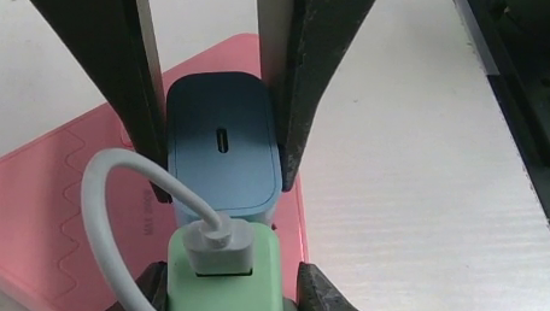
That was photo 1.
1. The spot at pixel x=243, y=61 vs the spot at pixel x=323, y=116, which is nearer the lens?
The spot at pixel x=243, y=61.
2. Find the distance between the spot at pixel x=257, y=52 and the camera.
About 22.1cm.
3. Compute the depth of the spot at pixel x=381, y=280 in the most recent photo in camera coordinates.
About 20.9cm.
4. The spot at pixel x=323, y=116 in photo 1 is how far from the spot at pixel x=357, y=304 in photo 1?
About 9.6cm.
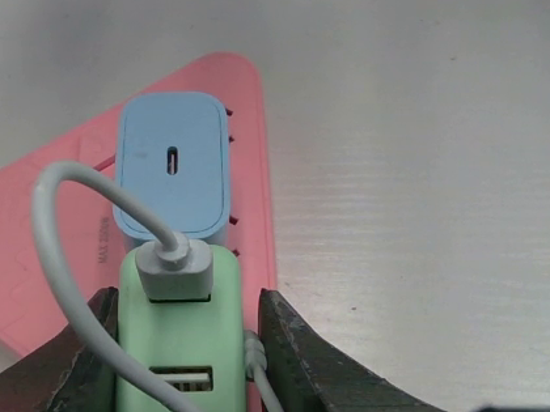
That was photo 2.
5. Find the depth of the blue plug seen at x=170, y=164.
About 14.6cm.
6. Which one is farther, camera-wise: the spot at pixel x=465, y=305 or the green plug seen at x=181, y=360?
The spot at pixel x=465, y=305.
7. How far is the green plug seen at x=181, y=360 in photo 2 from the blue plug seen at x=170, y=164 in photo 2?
About 5.3cm.
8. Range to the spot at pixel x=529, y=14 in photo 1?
About 29.5cm.
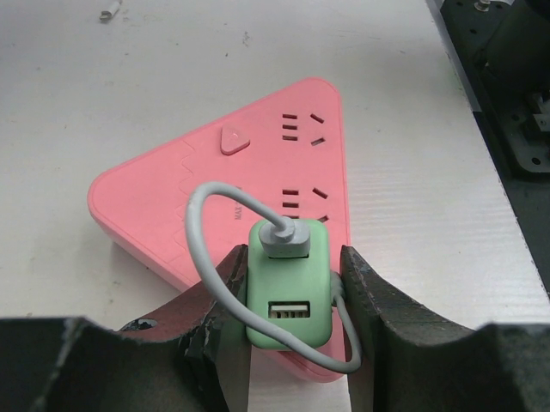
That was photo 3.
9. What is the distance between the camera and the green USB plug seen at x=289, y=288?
About 11.6cm.
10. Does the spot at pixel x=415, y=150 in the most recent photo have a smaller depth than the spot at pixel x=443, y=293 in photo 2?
No.
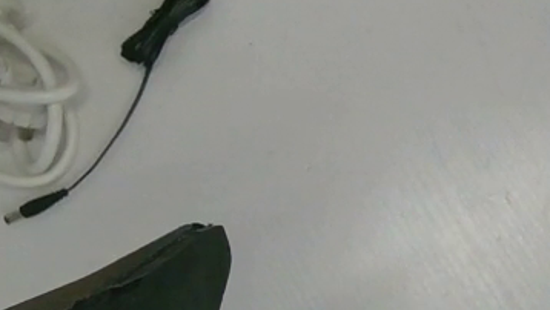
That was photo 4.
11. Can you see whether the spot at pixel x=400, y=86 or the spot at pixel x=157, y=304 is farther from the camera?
The spot at pixel x=400, y=86.
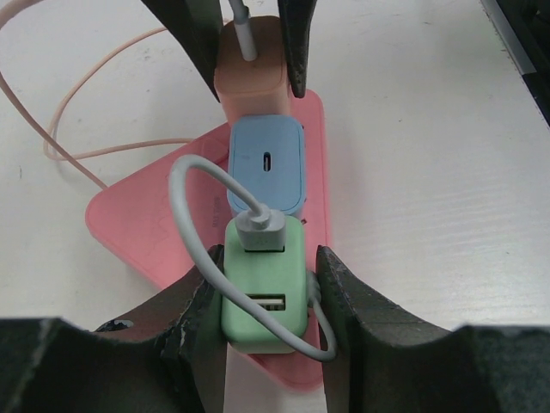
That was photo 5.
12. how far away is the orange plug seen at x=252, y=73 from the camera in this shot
About 15.5cm.
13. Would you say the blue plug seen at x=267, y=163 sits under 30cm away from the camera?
Yes.
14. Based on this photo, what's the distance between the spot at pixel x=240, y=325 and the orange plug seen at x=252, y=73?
About 10.0cm.
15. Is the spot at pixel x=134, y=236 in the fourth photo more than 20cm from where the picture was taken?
Yes.
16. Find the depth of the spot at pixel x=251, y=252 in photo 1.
About 10.9cm.
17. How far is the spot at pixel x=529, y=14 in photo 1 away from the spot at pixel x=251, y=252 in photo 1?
About 25.1cm.
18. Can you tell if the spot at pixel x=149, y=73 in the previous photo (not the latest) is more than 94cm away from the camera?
No.
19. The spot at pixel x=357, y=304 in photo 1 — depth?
About 20.0cm.
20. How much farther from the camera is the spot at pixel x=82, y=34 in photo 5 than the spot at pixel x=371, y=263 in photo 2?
17.9cm.
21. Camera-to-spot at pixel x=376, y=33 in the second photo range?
About 27.4cm.
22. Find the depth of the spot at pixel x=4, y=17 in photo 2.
About 32.2cm.
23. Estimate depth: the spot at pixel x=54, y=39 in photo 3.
About 31.0cm.
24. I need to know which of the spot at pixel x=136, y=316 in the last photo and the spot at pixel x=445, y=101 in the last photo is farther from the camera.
The spot at pixel x=445, y=101 in the last photo.
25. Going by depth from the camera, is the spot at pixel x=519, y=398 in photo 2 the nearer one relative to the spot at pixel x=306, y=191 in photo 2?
Yes.
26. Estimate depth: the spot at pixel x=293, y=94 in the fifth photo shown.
About 17.2cm.
